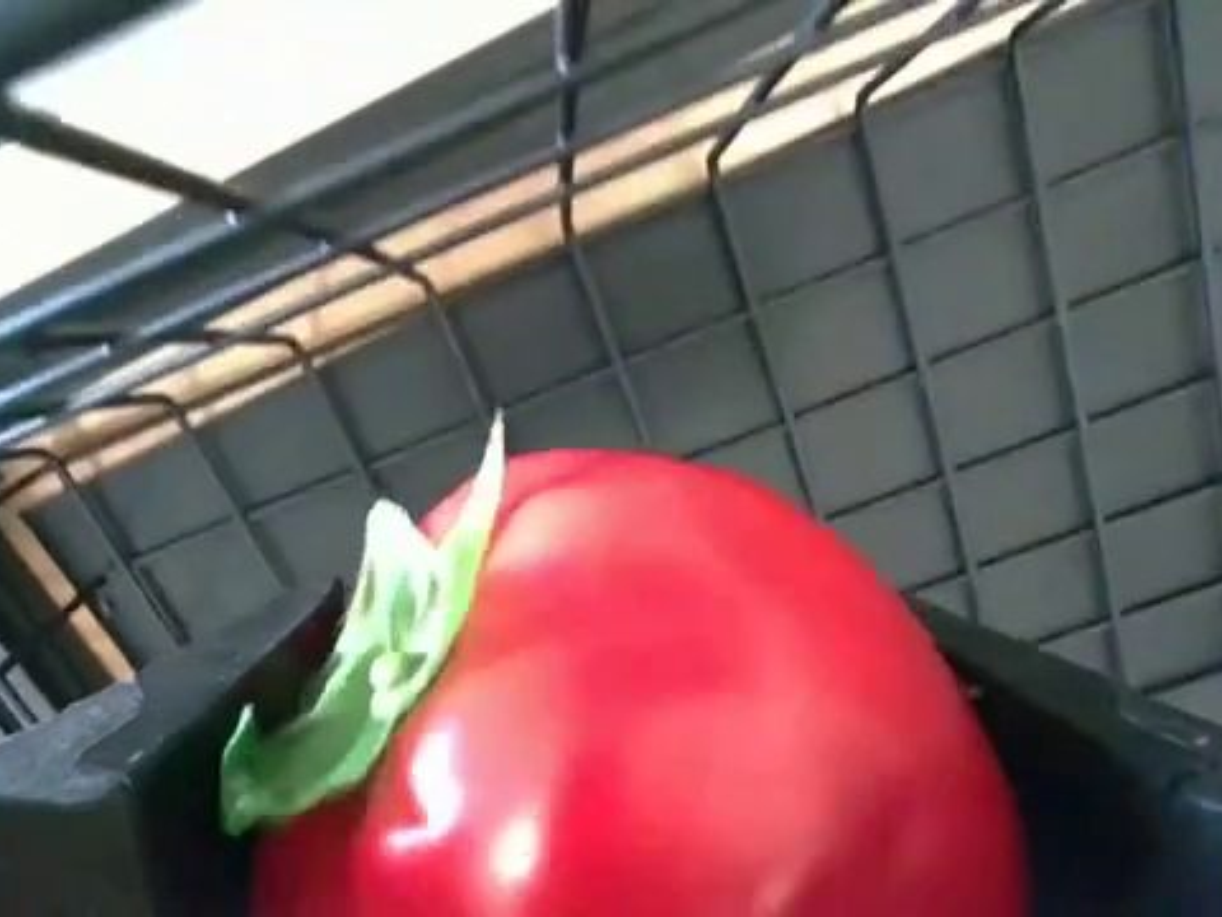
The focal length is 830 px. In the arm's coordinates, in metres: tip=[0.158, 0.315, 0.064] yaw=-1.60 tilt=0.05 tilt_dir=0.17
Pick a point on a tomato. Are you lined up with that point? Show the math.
Tomato: pixel (653, 689)
Spot straight below the gripper: (592, 610)
Gap right in the image ≈ 0.003 m
Gap up in the image ≈ 0.012 m, ignoring height (the point only appears below the landing spot because of the viewpoint)
Image right, in the arm's axes = (cos(yaw), sin(yaw)) = (cos(-1.60), sin(-1.60)) = (-0.029, -1.000)
Image up, in the arm's axes = (-sin(yaw), cos(yaw)) = (1.000, -0.029)
Move = gap right × image right + gap up × image up = 0.003 × (-0.029, -1.000) + 0.012 × (1.000, -0.029) = (0.012, -0.003) m
New position = tip + move = (0.158, 0.315) + (0.012, -0.003) = (0.170, 0.312) m
Length of the move = √(0.012² + (-0.003)²) = 0.012 m
Lined up (within 0.02 m)? 0.012 < 0.02, so yes
